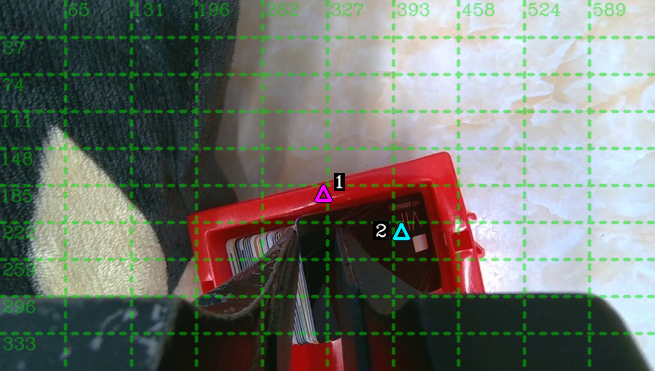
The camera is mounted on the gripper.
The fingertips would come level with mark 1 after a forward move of 1.1 centimetres.
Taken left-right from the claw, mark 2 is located 3.7 centimetres to the right.
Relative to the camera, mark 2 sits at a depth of 14.8 centimetres.
